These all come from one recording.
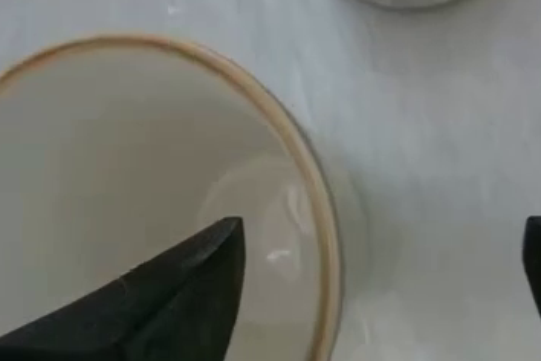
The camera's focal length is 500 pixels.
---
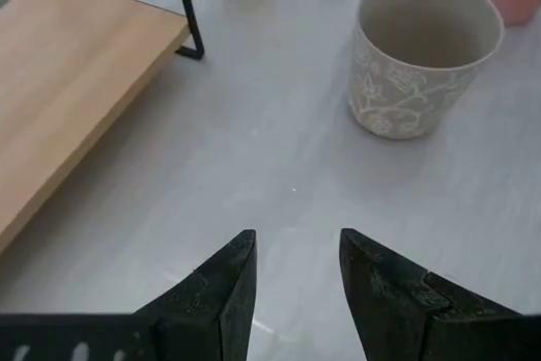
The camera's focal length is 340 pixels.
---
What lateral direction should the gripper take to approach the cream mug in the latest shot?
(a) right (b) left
a
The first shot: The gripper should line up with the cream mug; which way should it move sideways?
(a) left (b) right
a
